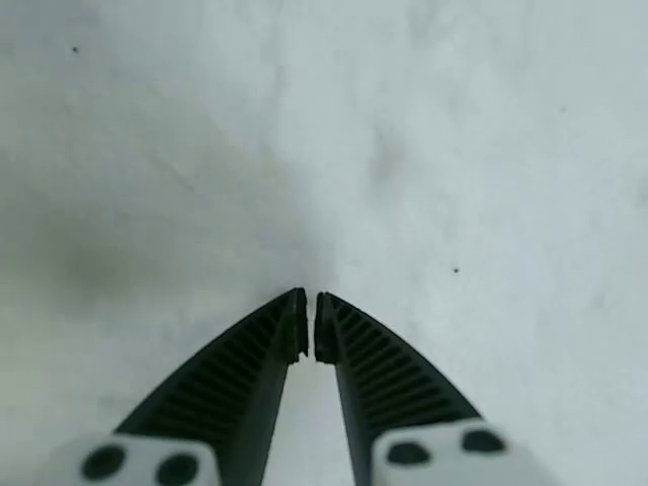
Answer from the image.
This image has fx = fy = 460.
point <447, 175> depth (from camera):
0.118 m
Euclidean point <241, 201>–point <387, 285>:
0.046 m
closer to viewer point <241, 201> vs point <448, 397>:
point <448, 397>
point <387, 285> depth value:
0.129 m
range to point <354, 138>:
0.115 m
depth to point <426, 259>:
0.126 m
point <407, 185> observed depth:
0.119 m
